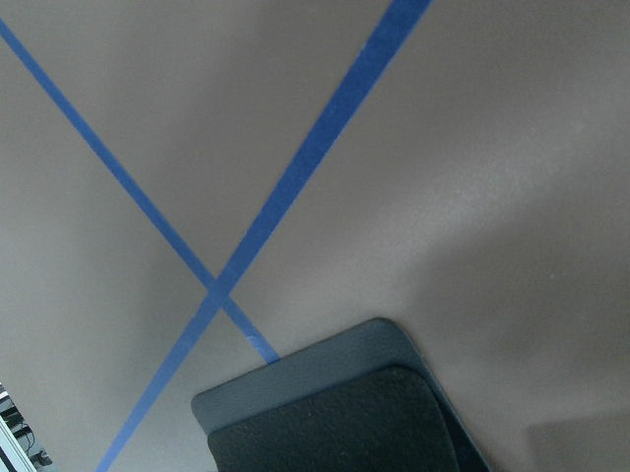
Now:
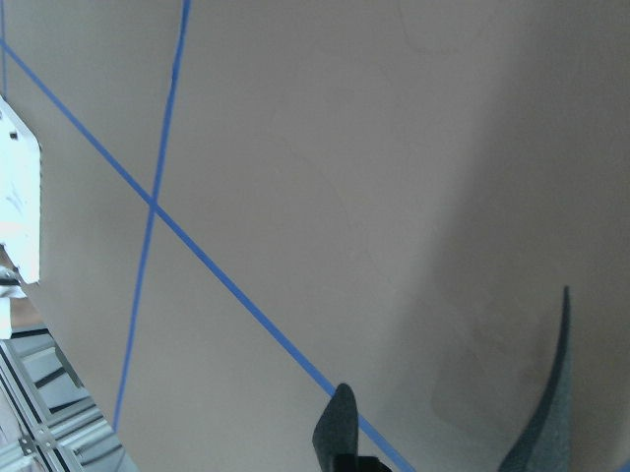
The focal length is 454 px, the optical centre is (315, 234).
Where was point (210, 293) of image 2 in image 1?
out of view
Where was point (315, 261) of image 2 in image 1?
out of view
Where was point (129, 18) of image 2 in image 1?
out of view
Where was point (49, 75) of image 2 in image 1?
out of view
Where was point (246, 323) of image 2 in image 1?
out of view
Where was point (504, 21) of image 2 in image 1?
out of view
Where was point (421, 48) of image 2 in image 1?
out of view
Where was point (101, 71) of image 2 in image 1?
out of view
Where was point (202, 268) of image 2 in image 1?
out of view
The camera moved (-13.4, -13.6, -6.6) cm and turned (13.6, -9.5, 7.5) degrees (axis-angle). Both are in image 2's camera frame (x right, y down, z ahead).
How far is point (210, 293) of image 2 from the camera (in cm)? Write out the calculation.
Match in image 1: out of view, so can't triangulate
Depth ≈ 42.4 cm
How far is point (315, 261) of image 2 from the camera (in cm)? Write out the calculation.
Match in image 1: out of view, so can't triangulate
Depth ≈ 33.4 cm
